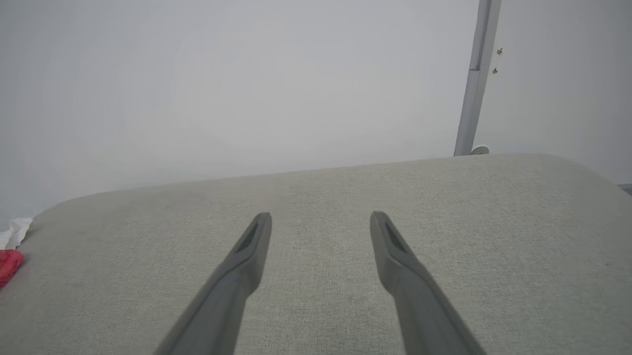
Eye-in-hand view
[request] From the camera, how far is pixel <132, 137> (inches)?
[reply] Depth: 23.9 inches.
[request] Find how much deeper pixel <220, 73> is than pixel <483, 167> in this image. Use inches.
[reply] My estimate is 5.3 inches.
[request] distance camera pixel <388, 314>
Use inches.
[reply] Close to 8.4 inches.
[request] In terms of depth, which comes first from the camera: pixel <398, 99> or pixel <166, 238>?
[reply] It's pixel <166, 238>.
